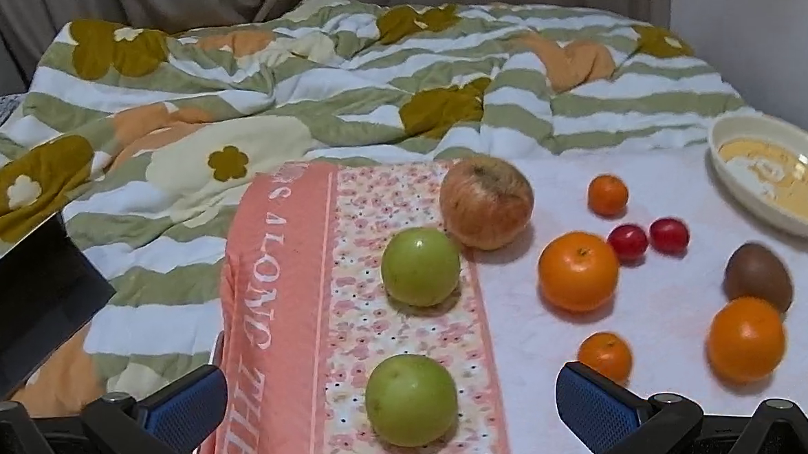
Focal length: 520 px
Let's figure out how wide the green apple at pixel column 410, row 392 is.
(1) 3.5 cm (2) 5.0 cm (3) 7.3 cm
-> (2) 5.0 cm
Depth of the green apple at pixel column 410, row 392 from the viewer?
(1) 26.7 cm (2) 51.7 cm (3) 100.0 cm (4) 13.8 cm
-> (1) 26.7 cm
